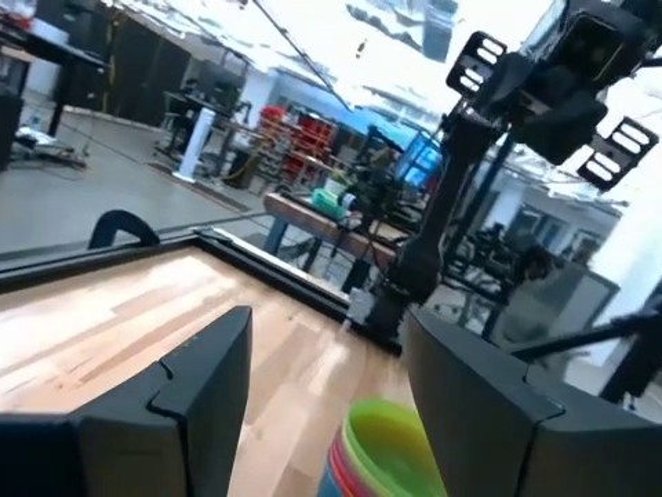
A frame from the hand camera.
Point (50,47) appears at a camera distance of 141.1 inches.
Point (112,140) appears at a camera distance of 207.0 inches.
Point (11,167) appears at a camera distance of 128.6 inches.
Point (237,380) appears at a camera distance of 3.5 inches.
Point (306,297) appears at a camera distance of 31.2 inches.
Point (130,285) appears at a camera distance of 21.7 inches.
